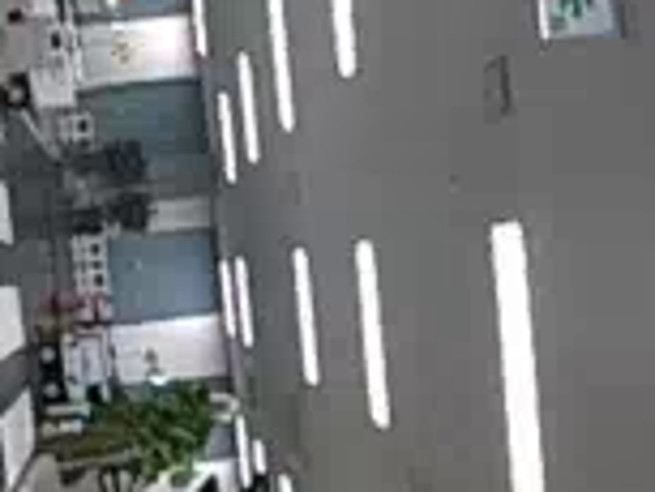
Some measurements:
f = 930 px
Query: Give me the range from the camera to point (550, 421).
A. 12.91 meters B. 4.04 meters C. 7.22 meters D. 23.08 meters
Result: B
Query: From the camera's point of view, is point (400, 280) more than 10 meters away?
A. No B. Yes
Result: A
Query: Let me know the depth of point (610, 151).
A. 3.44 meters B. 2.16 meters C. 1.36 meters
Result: A
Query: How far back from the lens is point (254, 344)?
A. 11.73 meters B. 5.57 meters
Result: A
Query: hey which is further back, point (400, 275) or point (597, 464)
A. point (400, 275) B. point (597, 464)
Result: A
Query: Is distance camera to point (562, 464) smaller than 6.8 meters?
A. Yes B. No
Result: A
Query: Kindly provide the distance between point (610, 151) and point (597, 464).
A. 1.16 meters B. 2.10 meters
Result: A
